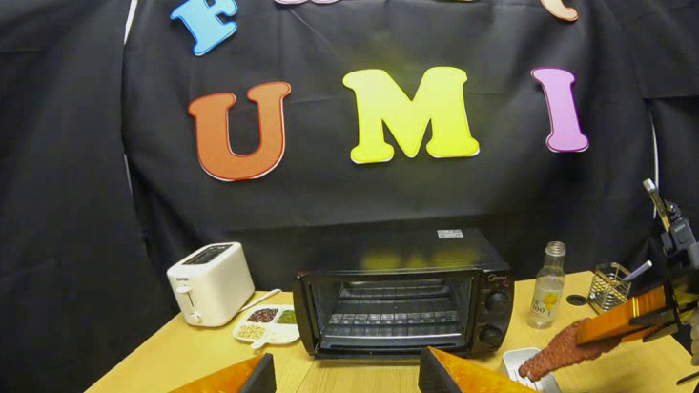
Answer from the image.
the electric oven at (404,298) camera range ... 0.555 m
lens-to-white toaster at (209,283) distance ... 0.534 m
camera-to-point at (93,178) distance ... 0.609 m
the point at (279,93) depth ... 0.758 m
